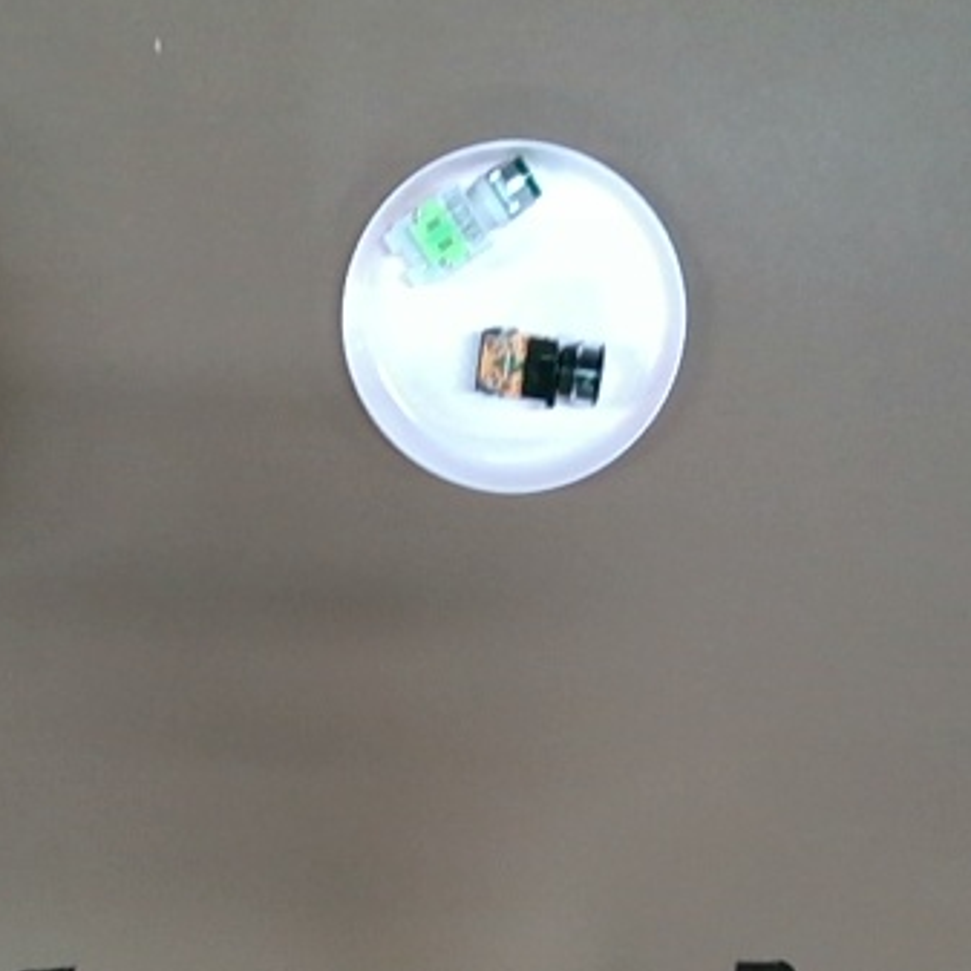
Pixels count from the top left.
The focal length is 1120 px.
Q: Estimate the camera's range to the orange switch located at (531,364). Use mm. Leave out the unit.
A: 598
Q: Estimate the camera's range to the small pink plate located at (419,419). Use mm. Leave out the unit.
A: 626
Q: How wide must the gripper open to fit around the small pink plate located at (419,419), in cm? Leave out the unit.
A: 18.6
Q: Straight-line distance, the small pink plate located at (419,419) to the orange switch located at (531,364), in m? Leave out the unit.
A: 0.072
